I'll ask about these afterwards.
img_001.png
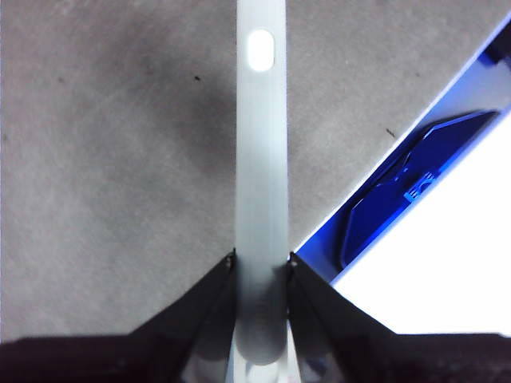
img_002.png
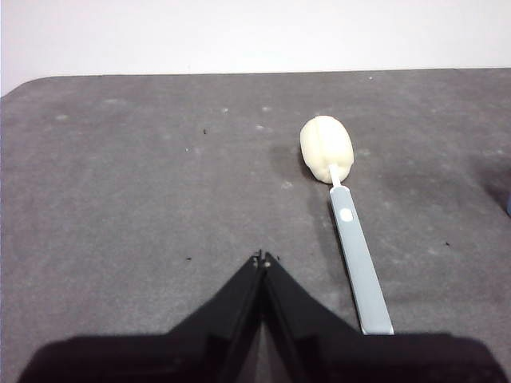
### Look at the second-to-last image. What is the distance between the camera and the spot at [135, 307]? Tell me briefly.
299mm.

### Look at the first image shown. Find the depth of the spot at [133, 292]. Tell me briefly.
299mm or so.

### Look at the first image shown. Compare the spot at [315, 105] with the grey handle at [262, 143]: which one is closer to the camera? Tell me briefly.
The grey handle at [262, 143].

